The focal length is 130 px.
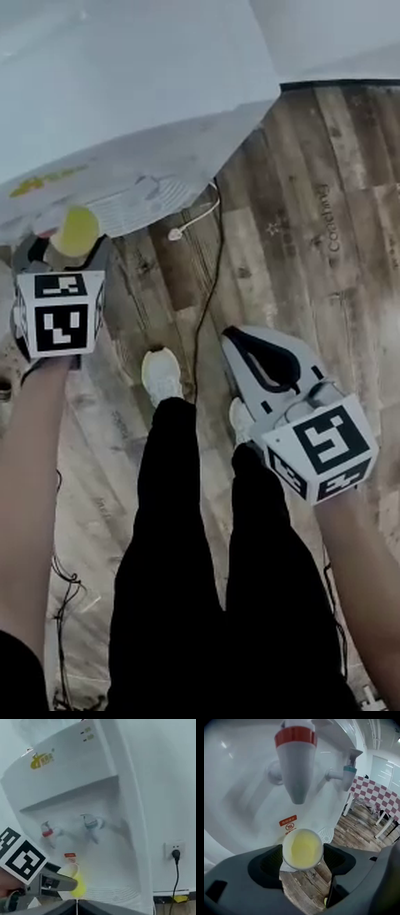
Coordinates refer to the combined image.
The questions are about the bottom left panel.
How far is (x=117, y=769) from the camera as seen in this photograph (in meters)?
0.21

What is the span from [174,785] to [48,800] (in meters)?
0.41

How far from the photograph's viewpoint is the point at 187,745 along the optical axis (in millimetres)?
378

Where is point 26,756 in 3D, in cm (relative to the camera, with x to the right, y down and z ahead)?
(-13.9, -12.4, 23.2)

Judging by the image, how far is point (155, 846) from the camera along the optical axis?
0.54 metres

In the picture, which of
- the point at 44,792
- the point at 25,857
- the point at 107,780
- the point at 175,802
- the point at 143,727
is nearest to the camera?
the point at 25,857

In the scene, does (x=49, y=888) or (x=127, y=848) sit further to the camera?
(x=127, y=848)

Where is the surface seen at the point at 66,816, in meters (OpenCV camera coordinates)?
(-0.066, -0.001, 0.277)

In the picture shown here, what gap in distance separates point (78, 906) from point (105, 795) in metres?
0.19

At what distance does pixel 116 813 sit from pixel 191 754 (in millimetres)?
366

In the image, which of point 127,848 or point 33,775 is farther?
point 127,848

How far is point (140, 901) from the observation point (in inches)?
12.46

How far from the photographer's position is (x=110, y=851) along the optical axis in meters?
0.30

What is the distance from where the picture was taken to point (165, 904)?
62.6 cm

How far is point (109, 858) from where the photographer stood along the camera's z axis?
1.005 ft

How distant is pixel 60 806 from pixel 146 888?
0.930 ft

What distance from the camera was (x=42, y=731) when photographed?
0.29 meters
